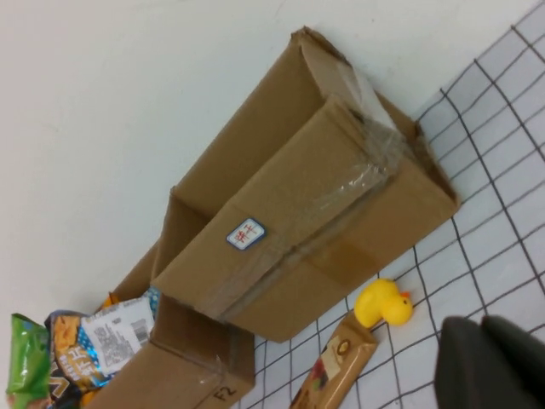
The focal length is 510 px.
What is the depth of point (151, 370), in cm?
59.5
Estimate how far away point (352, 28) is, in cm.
59.9
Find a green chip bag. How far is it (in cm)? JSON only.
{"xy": [27, 392], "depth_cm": 70.0}
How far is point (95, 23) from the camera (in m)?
0.555
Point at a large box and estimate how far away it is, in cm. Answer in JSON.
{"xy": [311, 192], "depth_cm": 48.0}
